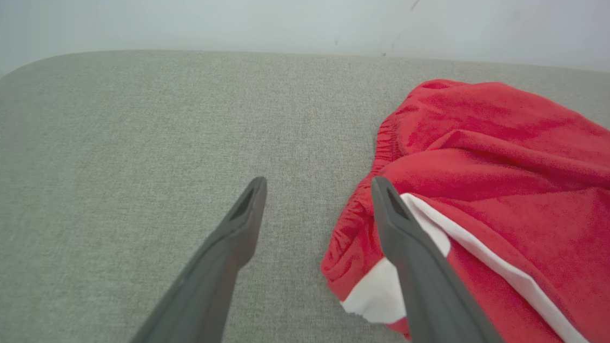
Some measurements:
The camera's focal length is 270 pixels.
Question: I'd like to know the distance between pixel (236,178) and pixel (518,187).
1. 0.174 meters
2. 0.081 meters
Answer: 1.

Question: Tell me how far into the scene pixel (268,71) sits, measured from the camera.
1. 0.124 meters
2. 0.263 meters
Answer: 2.

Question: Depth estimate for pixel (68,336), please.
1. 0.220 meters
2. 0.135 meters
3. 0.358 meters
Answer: 2.

